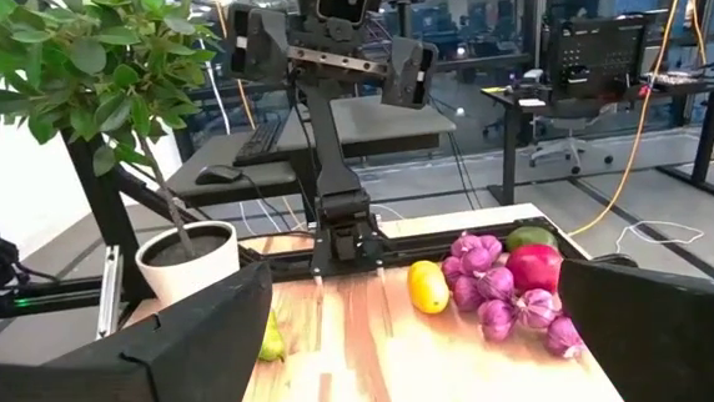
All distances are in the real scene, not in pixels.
The distance from pixel (352,150) to pixel (237,318) is 95.8 cm.
Between pixel (503,98) and pixel (373,254), the object deeper in the scene is pixel (503,98).
Pixel (201,234) sits 62.3 cm from the camera.
